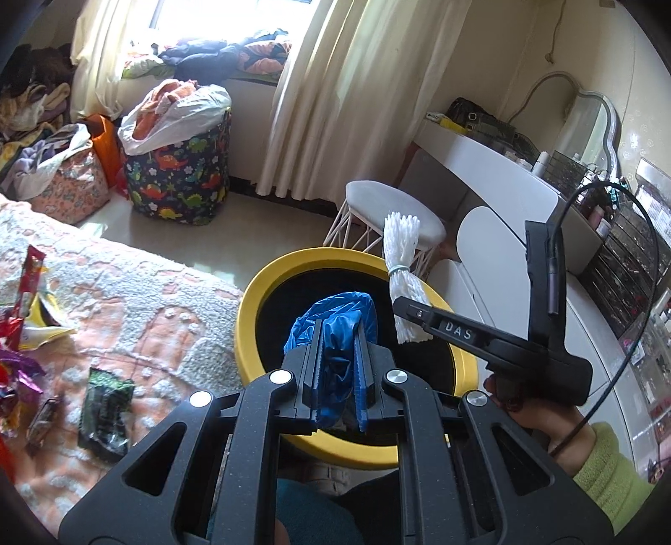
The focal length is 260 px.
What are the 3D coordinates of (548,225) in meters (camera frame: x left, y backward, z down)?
(-0.138, -0.123, -0.027)

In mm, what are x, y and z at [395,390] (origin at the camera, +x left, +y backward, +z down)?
(-19, -73, 39)

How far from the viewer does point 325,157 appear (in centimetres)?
114.7

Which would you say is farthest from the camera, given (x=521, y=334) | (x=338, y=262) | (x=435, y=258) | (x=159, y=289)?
(x=435, y=258)

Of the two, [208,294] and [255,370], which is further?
[208,294]

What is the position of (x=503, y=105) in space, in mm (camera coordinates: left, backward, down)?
(-911, -970, -873)

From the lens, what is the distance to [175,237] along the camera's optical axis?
0.946 meters

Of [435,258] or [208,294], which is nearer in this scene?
[208,294]

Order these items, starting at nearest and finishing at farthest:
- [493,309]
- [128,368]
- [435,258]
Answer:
[128,368]
[493,309]
[435,258]

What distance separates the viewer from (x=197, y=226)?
1043 mm

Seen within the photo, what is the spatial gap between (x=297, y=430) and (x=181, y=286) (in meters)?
0.236

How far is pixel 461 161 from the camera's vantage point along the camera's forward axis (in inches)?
28.97

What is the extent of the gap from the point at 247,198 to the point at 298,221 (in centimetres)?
32.5

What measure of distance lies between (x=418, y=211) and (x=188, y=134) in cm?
86.2

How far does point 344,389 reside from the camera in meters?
0.106

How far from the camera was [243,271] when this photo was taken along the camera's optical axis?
0.960 m

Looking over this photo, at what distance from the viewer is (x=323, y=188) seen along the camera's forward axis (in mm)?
1274

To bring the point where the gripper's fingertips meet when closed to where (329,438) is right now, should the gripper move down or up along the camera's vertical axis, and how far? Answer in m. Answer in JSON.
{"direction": "down", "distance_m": 0.088}

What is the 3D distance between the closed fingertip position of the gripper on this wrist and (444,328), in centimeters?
7.2

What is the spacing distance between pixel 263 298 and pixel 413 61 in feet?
3.756

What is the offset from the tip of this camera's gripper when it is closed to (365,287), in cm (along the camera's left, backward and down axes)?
(-4.2, -22.5, -0.6)

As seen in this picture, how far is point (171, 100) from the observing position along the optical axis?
0.660 m

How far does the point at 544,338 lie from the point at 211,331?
0.878 ft

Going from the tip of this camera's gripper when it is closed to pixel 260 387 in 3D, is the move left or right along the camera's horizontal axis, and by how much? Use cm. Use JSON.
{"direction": "left", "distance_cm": 2.3}

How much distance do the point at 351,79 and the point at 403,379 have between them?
1.166 meters

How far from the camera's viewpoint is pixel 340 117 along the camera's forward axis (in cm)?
101.3

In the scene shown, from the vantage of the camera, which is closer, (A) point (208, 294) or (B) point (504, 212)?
(A) point (208, 294)
